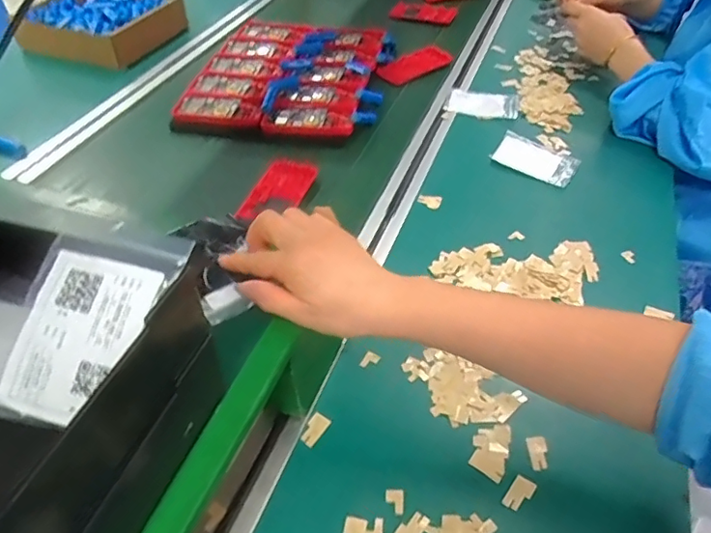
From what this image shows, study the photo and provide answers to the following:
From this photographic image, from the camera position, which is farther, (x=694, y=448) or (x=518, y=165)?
(x=518, y=165)

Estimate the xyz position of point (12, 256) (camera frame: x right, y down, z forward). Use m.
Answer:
(-0.203, -0.006, 0.356)

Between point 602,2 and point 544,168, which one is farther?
point 602,2

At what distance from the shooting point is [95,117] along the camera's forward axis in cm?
83.2

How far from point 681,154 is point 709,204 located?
0.151 m

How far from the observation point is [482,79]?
874mm

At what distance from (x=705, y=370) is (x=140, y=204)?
0.720 meters

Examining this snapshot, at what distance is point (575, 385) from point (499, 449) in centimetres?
10.4

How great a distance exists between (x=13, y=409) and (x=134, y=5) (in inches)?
34.04

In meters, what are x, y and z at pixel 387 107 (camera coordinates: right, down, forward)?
(0.047, -0.227, 0.812)

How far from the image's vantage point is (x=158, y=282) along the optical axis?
0.955ft

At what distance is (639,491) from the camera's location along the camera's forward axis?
425 mm

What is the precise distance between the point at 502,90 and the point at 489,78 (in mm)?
43

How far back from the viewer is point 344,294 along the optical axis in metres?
0.387

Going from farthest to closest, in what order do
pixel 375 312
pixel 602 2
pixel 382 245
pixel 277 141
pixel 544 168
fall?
pixel 602 2, pixel 277 141, pixel 544 168, pixel 382 245, pixel 375 312

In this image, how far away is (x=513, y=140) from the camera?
731mm

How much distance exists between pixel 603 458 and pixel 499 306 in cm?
17.3

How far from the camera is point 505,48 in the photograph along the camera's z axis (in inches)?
37.58

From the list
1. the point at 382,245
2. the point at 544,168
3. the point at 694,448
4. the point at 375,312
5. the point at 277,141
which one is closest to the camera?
the point at 694,448

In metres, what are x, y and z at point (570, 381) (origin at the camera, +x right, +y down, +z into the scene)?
(0.146, 0.078, 0.374)

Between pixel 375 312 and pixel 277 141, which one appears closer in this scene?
pixel 375 312

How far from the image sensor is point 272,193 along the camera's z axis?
2.214ft

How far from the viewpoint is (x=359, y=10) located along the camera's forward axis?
49.64 inches
